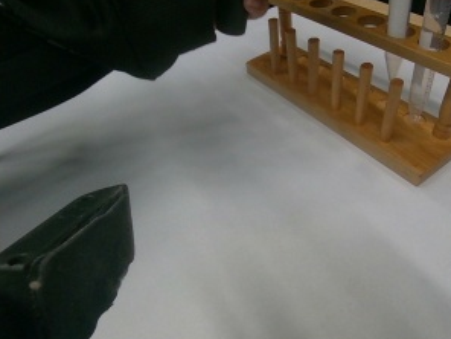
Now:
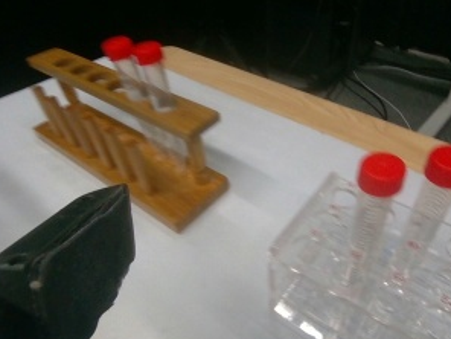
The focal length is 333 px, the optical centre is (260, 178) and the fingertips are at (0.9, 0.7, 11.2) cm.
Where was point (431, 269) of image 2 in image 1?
out of view
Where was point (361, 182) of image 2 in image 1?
out of view
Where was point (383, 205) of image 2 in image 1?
out of view
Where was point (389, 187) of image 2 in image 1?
out of view
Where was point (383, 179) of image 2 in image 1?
out of view
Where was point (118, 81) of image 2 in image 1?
[371, 17]
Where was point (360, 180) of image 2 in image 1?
out of view
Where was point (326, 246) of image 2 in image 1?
out of view
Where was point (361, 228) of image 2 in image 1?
out of view
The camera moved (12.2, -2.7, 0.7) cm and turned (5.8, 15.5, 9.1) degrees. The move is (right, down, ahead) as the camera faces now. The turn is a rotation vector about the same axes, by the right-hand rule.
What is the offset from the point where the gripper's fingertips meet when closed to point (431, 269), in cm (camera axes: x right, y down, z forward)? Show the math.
Match in image 1: out of view, so can't triangulate
Depth by eye ≈ 17.5 cm
Right of the camera = (x - centre x) × depth / focal length = (431 - 260) × 17.5 / 333 = 9.0 cm
Down from the camera = (y - centre y) × depth / focal length = (269 - 178) × 17.5 / 333 = 4.8 cm
Offset = (right, down, depth) - fingertips = (9.0, 4.8, 17.5) - (0.9, 0.7, 11.2) = (8.1, 4.1, 6.3) cm
Would closing now pinch that exact spot? no
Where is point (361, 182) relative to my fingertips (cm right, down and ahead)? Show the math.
Match in image 1: out of view, so can't triangulate
Depth by eye ≈ 15.3 cm
Right of the camera = (x - centre x) × depth / focal length = (361 - 260) × 15.3 / 333 = 4.6 cm
Down from the camera = (y - centre y) × depth / focal length = (182 - 178) × 15.3 / 333 = 0.2 cm
Offset = (right, down, depth) - fingertips = (4.6, 0.2, 15.3) - (0.9, 0.7, 11.2) = (3.7, -0.5, 4.1) cm
Would closing now pinch that exact spot? no
